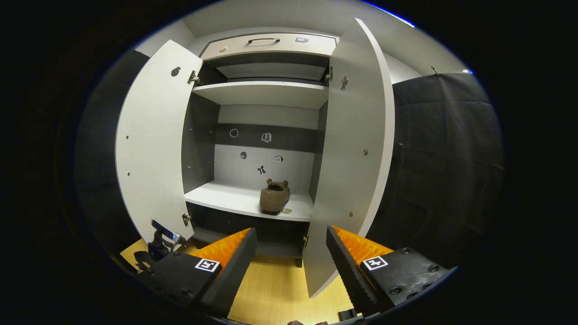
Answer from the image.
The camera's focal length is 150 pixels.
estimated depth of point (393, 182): 90 cm
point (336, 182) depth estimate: 27 cm
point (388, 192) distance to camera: 94 cm
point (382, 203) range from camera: 97 cm
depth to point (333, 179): 29 cm
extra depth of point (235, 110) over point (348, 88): 43 cm
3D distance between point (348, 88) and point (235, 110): 59 cm
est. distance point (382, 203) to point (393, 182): 22 cm
